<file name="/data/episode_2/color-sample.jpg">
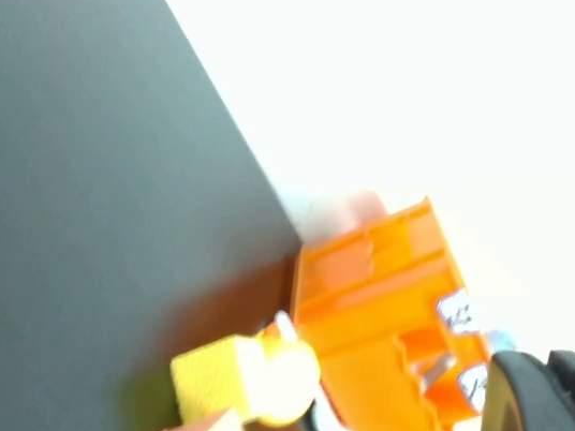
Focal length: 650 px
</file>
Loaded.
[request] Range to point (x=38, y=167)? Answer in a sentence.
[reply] It's 0.262 m away.
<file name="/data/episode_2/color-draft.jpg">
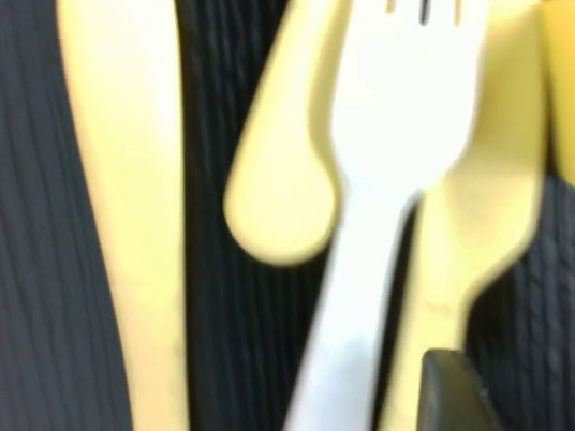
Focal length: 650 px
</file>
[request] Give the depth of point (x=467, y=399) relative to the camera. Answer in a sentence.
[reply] It's 0.090 m away.
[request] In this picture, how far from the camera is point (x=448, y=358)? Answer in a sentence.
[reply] I'd estimate 0.106 m.
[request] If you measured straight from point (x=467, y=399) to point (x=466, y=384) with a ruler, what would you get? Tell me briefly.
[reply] Around 0.005 m.
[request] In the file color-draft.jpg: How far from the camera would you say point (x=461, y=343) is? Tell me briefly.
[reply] Somewhere near 0.143 m.
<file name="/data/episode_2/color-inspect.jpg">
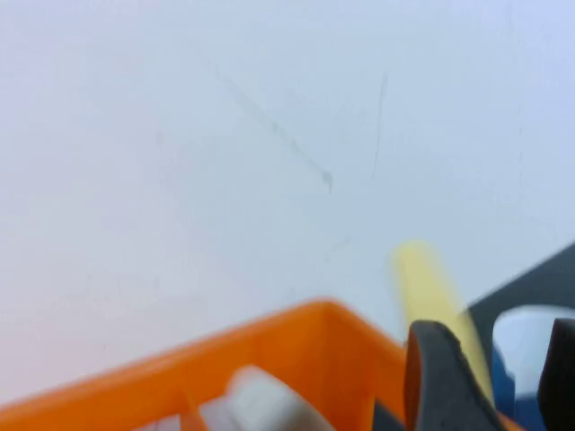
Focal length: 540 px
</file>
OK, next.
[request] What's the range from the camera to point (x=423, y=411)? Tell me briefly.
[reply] Around 0.076 m.
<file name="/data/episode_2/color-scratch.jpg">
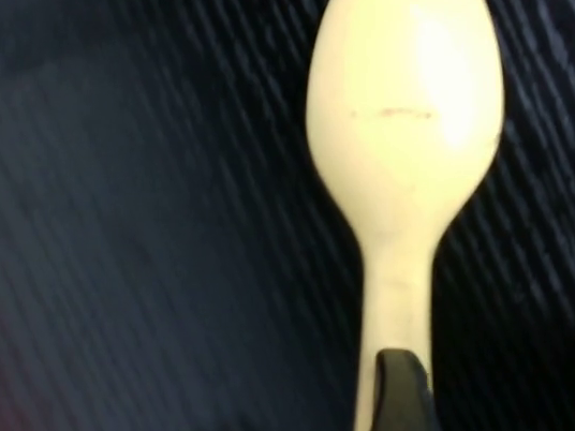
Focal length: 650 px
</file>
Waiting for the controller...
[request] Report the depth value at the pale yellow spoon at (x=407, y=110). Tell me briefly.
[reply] 0.124 m or so.
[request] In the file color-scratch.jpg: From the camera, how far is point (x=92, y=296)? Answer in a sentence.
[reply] Its depth is about 0.187 m.
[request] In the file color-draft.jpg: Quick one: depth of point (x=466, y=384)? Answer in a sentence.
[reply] I'd estimate 0.095 m.
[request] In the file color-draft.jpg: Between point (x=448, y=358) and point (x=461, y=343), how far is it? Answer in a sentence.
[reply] They're about 0.039 m apart.
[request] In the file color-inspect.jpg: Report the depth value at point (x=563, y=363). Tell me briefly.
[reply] Somewhere near 0.106 m.
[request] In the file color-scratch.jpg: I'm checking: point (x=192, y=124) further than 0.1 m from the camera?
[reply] Yes.
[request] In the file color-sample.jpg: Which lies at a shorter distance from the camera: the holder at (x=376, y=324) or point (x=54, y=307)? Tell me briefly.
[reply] Should be point (x=54, y=307).
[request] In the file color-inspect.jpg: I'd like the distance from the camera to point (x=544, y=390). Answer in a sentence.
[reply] It's about 0.115 m away.
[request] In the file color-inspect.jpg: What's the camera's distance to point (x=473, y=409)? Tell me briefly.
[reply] Roughly 0.076 m from the viewpoint.
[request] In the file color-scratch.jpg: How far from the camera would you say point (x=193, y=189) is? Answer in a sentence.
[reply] I'd estimate 0.175 m.
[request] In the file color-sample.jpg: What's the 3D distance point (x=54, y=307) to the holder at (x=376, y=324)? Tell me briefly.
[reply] About 0.268 m.
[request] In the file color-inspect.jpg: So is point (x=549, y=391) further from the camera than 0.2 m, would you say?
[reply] No.
